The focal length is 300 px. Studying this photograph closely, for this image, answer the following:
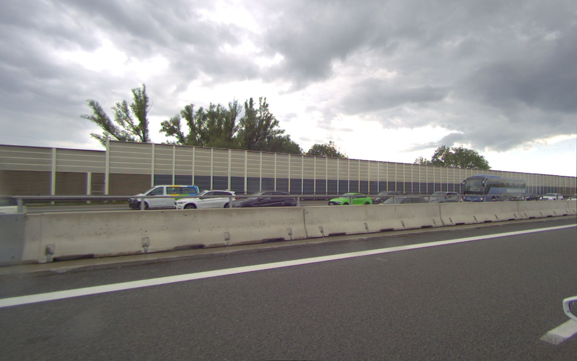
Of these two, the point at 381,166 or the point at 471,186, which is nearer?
the point at 471,186

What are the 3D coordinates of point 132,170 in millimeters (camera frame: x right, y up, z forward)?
(-15541, 1157, 29140)

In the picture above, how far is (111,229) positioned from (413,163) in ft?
169

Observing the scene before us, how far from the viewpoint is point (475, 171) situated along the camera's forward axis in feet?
199

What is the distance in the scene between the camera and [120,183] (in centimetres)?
2860

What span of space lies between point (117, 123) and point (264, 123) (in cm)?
2428

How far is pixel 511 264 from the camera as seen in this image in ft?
18.5

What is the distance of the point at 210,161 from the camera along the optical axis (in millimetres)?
32995

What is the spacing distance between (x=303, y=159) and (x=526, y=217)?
27884 millimetres

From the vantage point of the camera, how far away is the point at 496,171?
213 ft

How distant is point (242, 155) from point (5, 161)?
20.9 metres

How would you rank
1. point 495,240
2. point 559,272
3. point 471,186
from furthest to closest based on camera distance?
point 471,186 → point 495,240 → point 559,272

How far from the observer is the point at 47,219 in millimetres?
5218

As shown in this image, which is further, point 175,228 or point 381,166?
point 381,166

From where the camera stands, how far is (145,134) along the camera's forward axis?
46.3m

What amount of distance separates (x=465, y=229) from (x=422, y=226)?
1370 mm

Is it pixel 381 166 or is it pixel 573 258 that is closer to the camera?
pixel 573 258

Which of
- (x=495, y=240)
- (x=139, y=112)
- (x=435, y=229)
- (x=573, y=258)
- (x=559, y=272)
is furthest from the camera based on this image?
(x=139, y=112)

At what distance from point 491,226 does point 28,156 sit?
33.4m

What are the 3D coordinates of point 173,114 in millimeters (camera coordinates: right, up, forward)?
(-23895, 13352, 60307)

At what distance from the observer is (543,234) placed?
9.09 metres

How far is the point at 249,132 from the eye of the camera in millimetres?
55882

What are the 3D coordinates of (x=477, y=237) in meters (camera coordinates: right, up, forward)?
(5.37, -1.50, 8.50)
